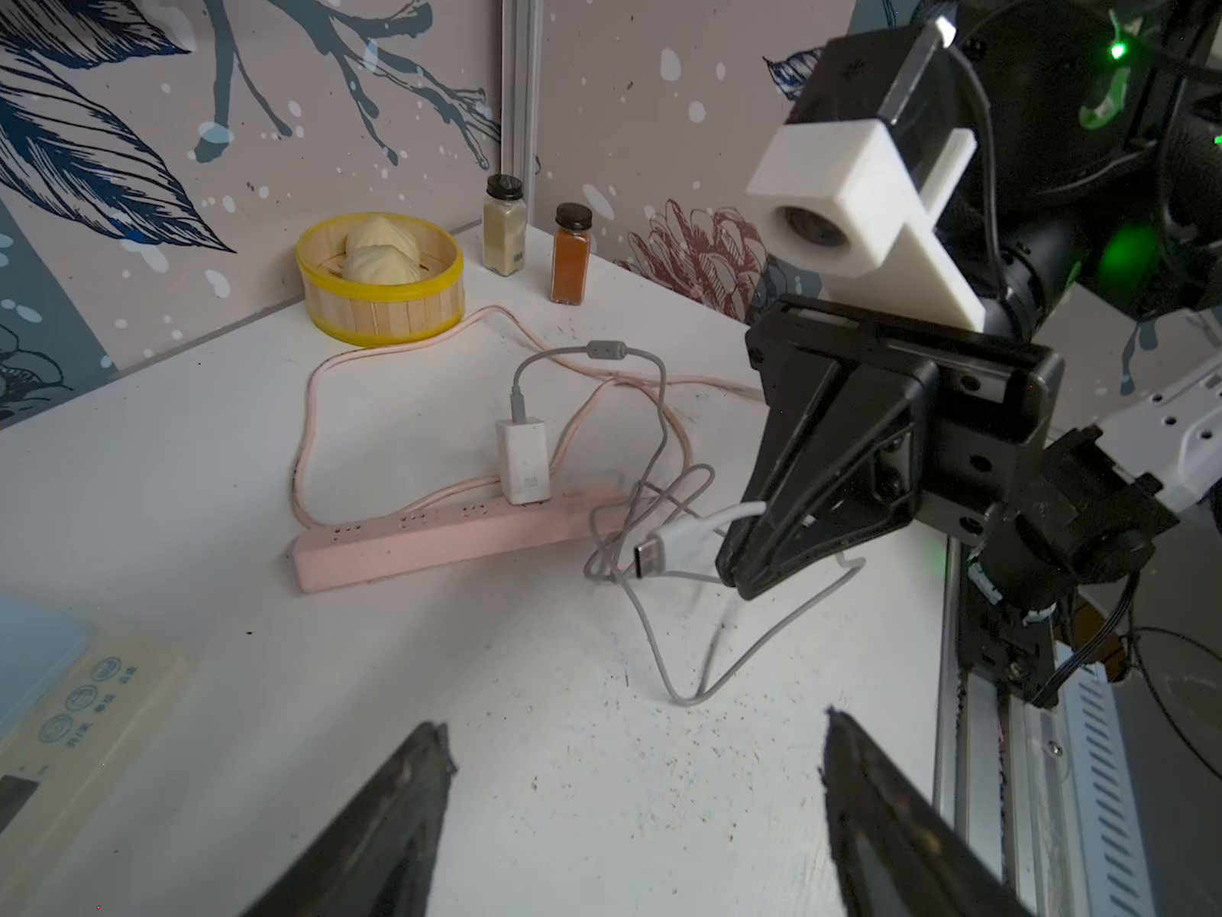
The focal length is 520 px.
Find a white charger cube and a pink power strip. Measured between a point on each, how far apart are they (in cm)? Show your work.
White charger cube: at (519, 437), depth ~ 37.8 cm
Pink power strip: at (341, 555), depth ~ 33.7 cm
Difference in the image plane ~ 13.1 cm
Depth difference = 37.8 - 33.7 = 4.1 cm
Distance = sqrt(difference in the image plane**2 + depth difference**2) = sqrt(13.1**2 + 4.1**2) = 13.7 cm
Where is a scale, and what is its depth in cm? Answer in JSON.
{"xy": [30, 698], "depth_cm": 26.0}
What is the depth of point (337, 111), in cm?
59.0
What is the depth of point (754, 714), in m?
0.35
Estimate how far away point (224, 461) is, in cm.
41.2
